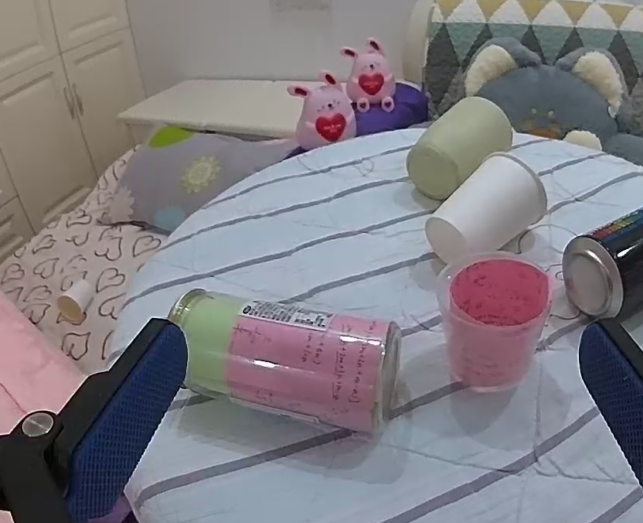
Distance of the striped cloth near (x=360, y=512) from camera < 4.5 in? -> No.
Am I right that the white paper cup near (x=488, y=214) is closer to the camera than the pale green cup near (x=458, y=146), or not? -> Yes.
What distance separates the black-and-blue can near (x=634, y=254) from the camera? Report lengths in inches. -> 10.6
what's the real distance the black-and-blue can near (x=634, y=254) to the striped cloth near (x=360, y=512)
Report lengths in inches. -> 9.3
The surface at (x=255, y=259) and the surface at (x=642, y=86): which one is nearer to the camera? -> surface at (x=255, y=259)
